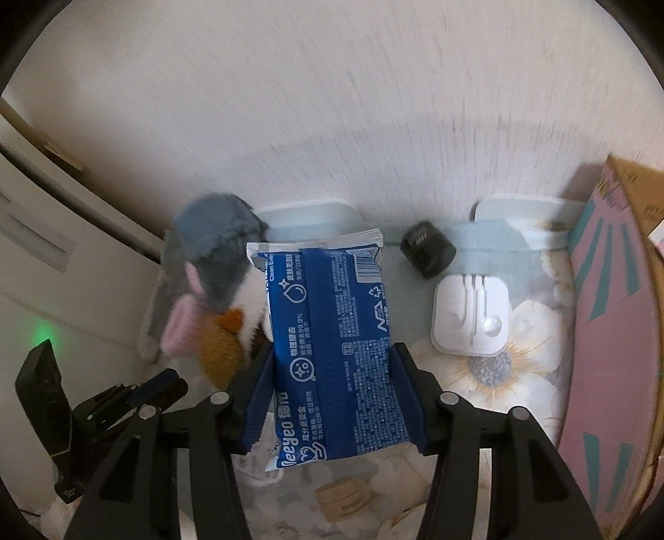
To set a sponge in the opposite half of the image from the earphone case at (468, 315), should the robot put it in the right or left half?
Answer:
Left.
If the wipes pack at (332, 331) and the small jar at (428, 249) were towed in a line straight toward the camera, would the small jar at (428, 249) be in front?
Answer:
No.
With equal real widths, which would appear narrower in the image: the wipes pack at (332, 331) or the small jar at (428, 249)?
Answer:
The small jar.
